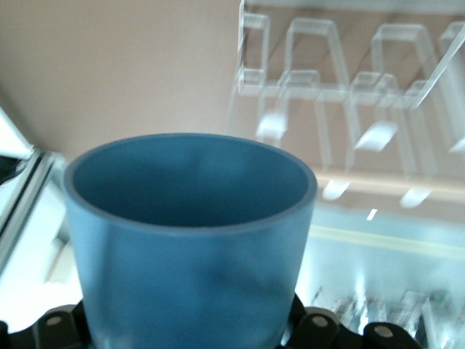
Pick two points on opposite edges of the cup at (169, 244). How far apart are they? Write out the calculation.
Physical size ≈ 6.6 cm
Opposite edges: (72, 244), (305, 244)
Apparent size = 305 - 72 = 233 px
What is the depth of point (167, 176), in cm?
13.7
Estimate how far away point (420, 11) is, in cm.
30.8
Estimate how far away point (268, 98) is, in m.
0.437
